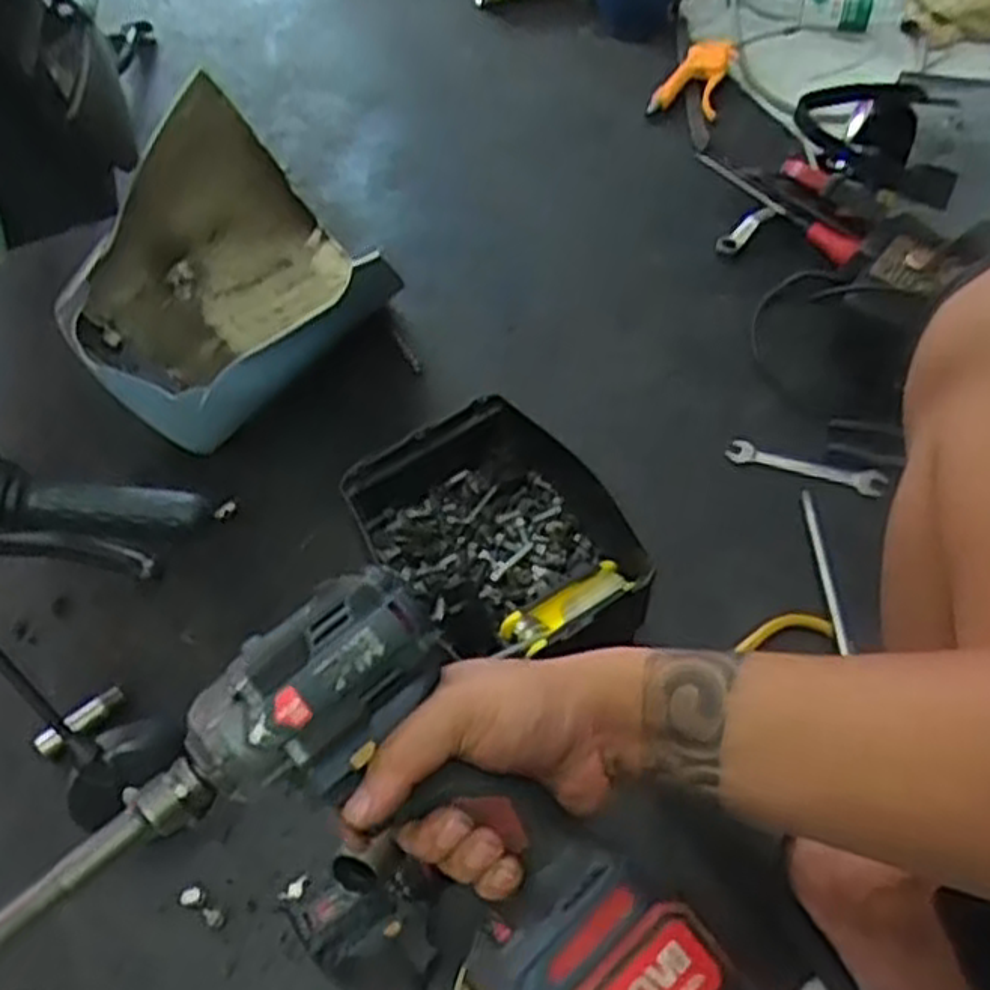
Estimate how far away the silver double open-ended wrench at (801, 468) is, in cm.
96.7
